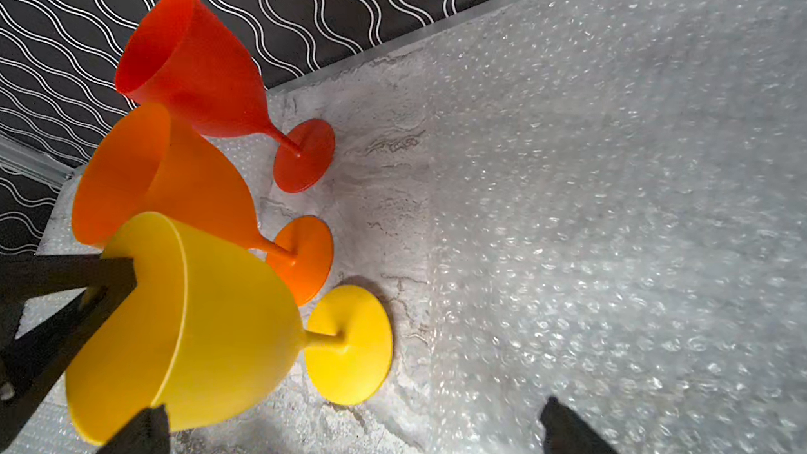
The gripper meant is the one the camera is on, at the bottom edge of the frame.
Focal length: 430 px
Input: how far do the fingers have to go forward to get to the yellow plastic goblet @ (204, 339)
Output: 2.9 in
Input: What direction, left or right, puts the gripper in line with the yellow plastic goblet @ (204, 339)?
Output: left
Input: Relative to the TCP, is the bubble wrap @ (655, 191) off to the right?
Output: yes
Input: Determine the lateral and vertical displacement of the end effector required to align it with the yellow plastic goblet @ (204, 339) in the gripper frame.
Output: left by 2.7 in / down by 1.8 in
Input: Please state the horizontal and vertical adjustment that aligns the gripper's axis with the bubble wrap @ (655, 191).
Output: right by 6.5 in / down by 0.9 in
